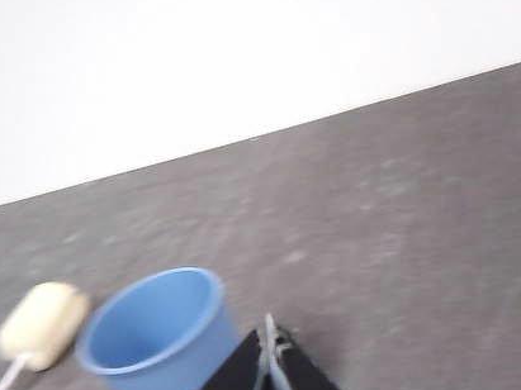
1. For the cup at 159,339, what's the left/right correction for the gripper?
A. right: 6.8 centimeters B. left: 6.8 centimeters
B.
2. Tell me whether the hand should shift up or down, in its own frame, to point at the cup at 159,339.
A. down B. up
A.
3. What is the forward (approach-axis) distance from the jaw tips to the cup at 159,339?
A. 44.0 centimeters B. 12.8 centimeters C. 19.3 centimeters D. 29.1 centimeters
C.
